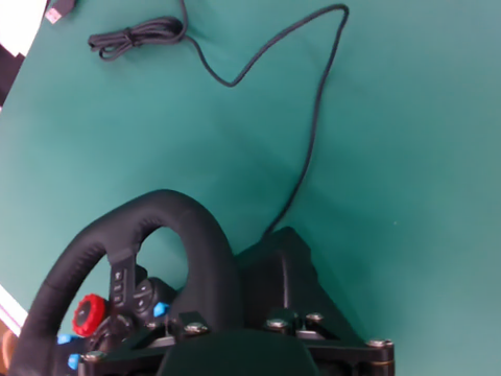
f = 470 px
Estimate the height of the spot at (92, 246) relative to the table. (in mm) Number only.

84

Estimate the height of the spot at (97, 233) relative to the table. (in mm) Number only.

84

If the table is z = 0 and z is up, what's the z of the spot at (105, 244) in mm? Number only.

89

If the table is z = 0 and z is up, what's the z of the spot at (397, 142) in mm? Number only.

0

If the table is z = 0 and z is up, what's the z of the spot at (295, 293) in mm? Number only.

85

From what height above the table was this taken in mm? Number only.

409

